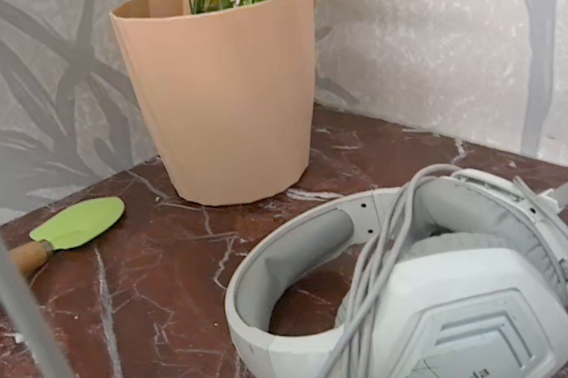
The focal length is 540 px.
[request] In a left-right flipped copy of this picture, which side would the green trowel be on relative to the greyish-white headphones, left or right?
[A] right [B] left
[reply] A
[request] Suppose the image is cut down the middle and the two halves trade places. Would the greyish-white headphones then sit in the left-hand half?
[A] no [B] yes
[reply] B
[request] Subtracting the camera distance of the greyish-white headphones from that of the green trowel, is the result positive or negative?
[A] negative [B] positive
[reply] B
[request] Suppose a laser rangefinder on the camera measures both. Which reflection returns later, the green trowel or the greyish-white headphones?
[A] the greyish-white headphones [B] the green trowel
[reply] B
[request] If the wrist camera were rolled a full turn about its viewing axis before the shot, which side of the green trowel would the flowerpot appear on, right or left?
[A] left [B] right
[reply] B
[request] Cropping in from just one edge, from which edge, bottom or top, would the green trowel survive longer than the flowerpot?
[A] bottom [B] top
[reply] B
